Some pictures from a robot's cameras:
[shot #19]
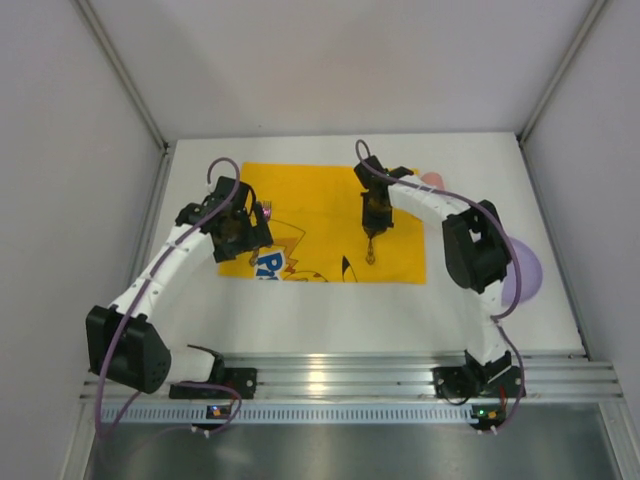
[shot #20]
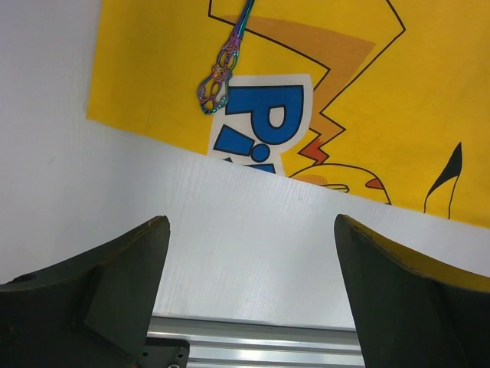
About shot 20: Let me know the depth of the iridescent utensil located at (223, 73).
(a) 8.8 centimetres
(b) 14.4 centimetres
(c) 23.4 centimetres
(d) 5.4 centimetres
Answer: (c) 23.4 centimetres
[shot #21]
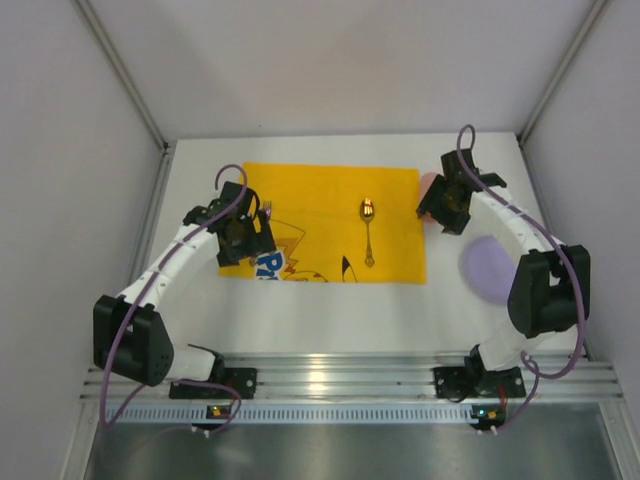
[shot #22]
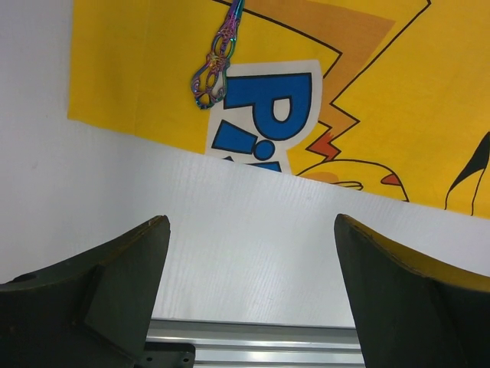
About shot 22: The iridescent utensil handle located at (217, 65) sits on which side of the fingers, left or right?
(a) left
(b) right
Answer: (a) left
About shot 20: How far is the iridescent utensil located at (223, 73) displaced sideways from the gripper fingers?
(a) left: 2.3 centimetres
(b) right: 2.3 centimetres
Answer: (a) left: 2.3 centimetres
